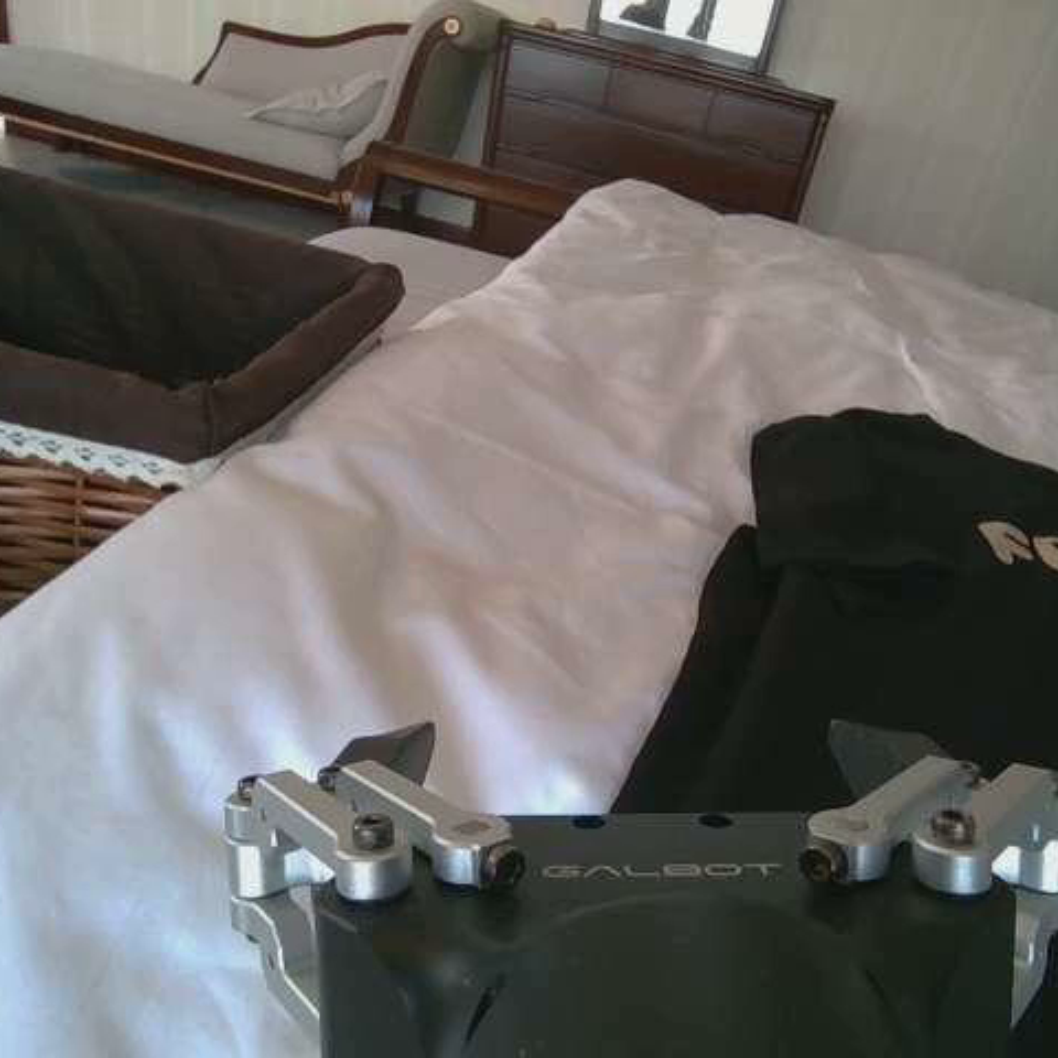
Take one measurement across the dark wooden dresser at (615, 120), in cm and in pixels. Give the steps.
Real size ≈ 109.8 cm
Endpoints: (495, 91), (814, 169)
Size in the image = √((814 - 495)² + (169 - 91)²) = 328 px
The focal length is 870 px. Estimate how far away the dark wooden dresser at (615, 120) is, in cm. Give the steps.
Distance from the camera = focal length · real size / size in the image = 870 · 109.8 / 328 = 291.2 cm
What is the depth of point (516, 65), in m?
2.84
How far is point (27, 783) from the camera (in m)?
0.24
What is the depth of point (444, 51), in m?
2.67
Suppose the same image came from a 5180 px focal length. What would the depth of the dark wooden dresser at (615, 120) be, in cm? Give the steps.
Distance from the camera = focal length · real size / size in the image = 5180 · 109.8 / 328 = 1734.0 cm
